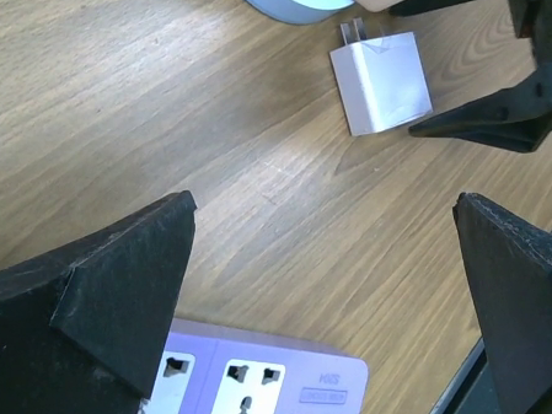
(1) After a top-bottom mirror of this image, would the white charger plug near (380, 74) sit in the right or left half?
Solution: right
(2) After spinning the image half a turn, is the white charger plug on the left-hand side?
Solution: yes
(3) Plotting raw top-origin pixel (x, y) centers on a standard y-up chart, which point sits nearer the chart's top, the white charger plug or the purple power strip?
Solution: the purple power strip
